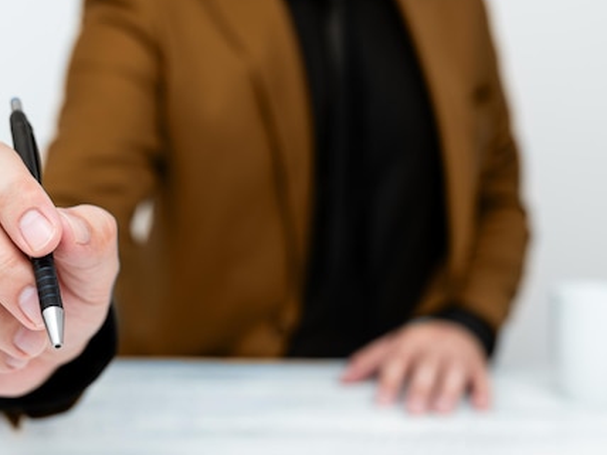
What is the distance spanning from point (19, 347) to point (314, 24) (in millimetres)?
724

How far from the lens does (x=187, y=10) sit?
1031 millimetres

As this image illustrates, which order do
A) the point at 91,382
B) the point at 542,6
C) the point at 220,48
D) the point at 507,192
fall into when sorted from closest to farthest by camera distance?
1. the point at 91,382
2. the point at 220,48
3. the point at 507,192
4. the point at 542,6

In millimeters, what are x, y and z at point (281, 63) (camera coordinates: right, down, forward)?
(-28, -205, 1041)

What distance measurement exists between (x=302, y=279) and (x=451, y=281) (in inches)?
7.9

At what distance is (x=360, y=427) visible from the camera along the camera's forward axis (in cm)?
76

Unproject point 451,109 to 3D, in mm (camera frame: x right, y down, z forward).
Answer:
(196, -156, 1121)

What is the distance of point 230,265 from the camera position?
1089mm

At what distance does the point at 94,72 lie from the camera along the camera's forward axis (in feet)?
3.01

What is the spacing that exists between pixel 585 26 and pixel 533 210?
41 centimetres

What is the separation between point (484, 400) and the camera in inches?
33.1

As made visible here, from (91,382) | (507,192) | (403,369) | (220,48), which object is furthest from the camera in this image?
(507,192)

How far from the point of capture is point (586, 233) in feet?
6.28

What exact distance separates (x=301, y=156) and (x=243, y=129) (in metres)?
0.08

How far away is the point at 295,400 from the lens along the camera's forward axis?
0.83 meters

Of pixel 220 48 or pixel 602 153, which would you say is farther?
pixel 602 153

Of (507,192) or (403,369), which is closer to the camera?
(403,369)

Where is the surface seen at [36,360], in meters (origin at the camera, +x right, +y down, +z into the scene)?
(-0.20, 0.10, 0.60)

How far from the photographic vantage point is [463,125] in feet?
3.70

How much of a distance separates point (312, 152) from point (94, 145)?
325 millimetres

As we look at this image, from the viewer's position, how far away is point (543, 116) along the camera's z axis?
1859mm

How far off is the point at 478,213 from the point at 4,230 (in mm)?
918

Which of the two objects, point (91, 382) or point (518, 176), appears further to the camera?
point (518, 176)
